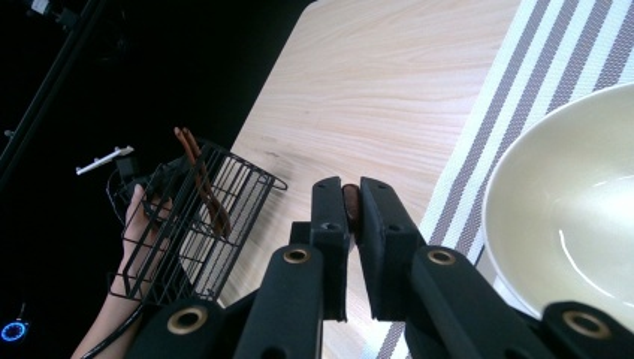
[request] Quick one: depth of point (x=226, y=220)?
[reply] approx. 45.5 centimeters
[request] Ranking point (x=245, y=48) and the bowl @ (x=574, y=217) by distance from the camera, which comes out farther?
[reply] point (x=245, y=48)
[request] What's the depth to point (x=331, y=99)?
[reply] approx. 47.5 centimeters
[request] distance from camera to point (x=429, y=89)?
[reply] approx. 33.9 centimeters
[request] Tell me how far into the scene point (x=99, y=335) sits, measured from the camera.
[reply] approx. 50.6 centimeters
[request] depth from camera for point (x=440, y=139)
[reply] approx. 30.3 centimeters
[request] The bowl @ (x=574, y=217) to point (x=540, y=71), how far?
[reply] approx. 13.3 centimeters
